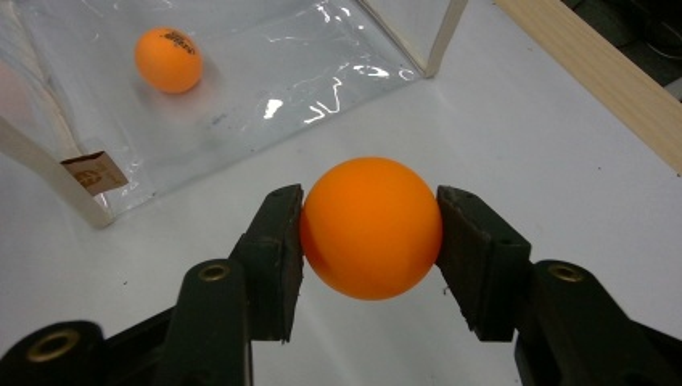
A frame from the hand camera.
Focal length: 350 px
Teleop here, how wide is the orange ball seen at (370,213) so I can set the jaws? Around 3.5 centimeters.
